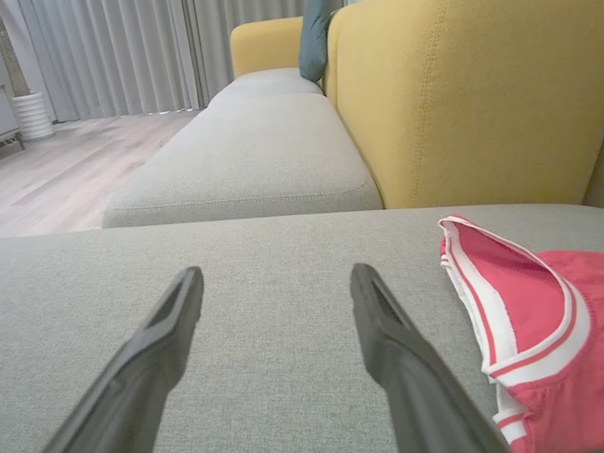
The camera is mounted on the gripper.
Operator: Of the surface at x=454, y=291 and the surface at x=453, y=213, which lies nearer to the camera?
(A) the surface at x=453, y=213
(B) the surface at x=454, y=291
Robot: B
Operator: Is the surface at x=204, y=431 further away from the camera than the surface at x=127, y=121?
(A) Yes
(B) No
Robot: B
Operator: whats closer to the camera the surface at x=233, y=126 or the surface at x=168, y=204
(A) the surface at x=233, y=126
(B) the surface at x=168, y=204
Robot: B
